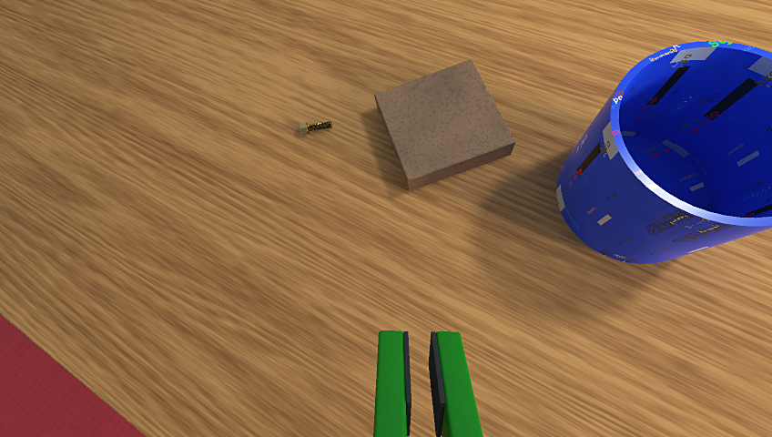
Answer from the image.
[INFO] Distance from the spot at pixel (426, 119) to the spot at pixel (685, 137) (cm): 17.9 cm
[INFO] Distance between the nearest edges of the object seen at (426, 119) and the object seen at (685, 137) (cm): 3.8 cm
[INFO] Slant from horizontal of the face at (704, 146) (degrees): 89 degrees
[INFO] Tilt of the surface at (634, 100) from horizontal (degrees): 89 degrees
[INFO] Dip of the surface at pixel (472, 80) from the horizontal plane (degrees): 0 degrees
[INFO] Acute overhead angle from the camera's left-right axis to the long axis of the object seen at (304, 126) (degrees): 4 degrees
